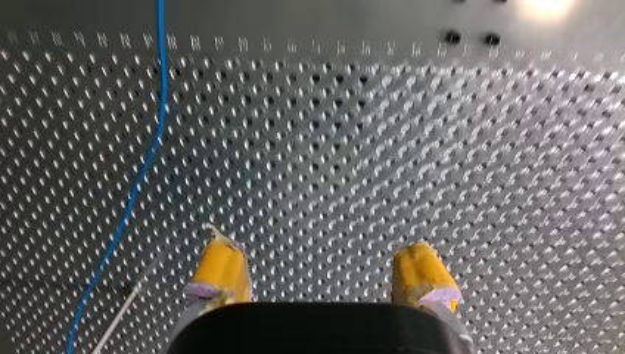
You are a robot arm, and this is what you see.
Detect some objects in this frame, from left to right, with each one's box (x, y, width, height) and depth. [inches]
- black screw: [444, 30, 17, 14]; 13.6 in
- black screw: [483, 32, 18, 14]; 13.5 in

